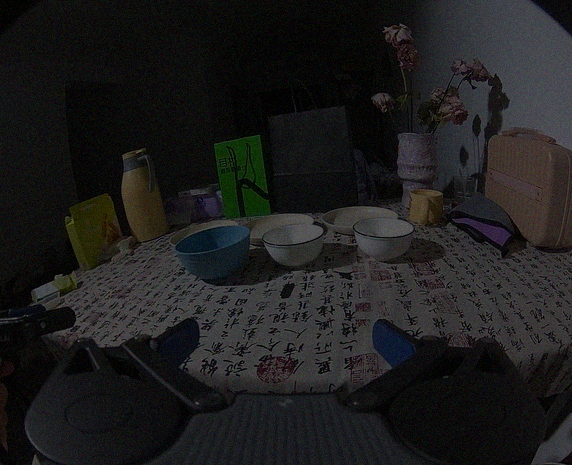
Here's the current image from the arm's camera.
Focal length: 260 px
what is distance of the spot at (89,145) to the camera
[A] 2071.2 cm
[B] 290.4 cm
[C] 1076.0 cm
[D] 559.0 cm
B

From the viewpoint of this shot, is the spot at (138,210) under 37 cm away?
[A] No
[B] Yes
A

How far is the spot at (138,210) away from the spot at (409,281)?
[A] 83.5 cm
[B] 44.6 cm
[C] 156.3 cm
A

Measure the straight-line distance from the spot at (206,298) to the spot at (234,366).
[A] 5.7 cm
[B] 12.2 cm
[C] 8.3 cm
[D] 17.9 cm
D

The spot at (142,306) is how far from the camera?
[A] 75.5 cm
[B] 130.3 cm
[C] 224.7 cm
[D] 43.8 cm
D

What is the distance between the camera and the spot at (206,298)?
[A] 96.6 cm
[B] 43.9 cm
B

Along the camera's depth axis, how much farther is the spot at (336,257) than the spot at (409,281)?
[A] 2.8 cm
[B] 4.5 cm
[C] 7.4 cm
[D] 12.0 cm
D

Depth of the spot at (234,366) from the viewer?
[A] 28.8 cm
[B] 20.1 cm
A

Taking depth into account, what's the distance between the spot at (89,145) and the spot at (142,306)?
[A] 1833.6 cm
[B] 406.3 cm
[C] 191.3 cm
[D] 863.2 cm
B

